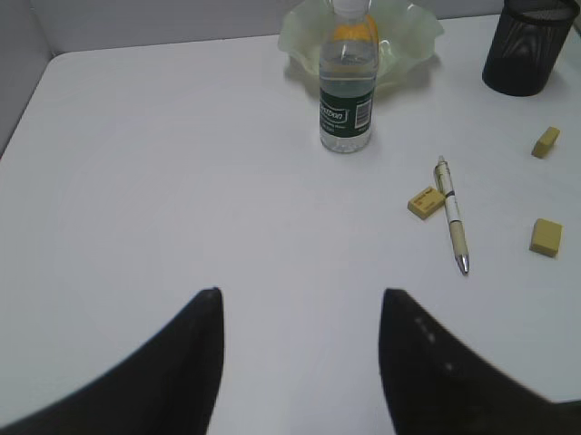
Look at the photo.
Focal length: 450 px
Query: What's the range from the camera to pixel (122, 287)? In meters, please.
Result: 0.402 meters.
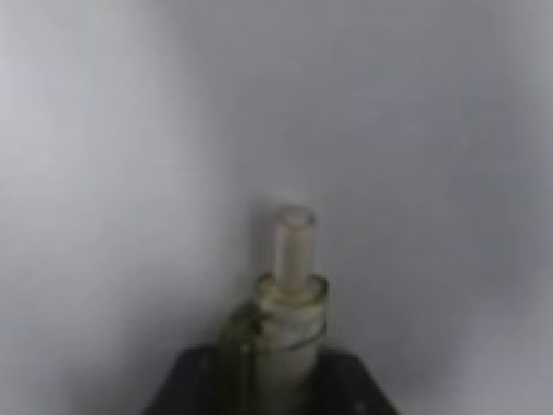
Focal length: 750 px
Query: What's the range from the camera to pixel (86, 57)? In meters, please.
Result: 0.097 meters.
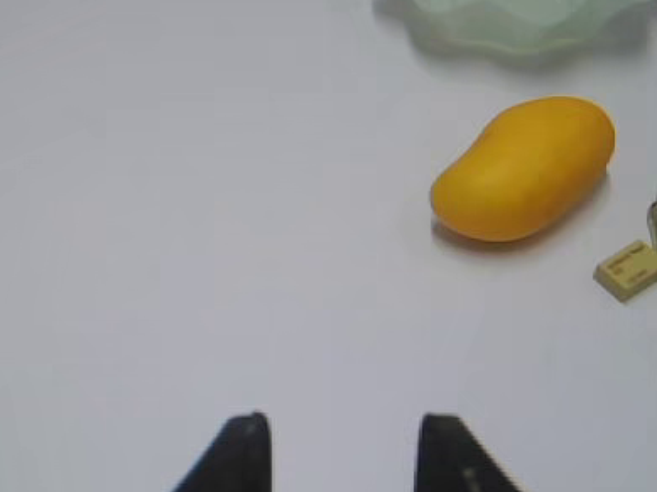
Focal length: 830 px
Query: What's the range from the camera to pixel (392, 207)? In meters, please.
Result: 0.482 meters.
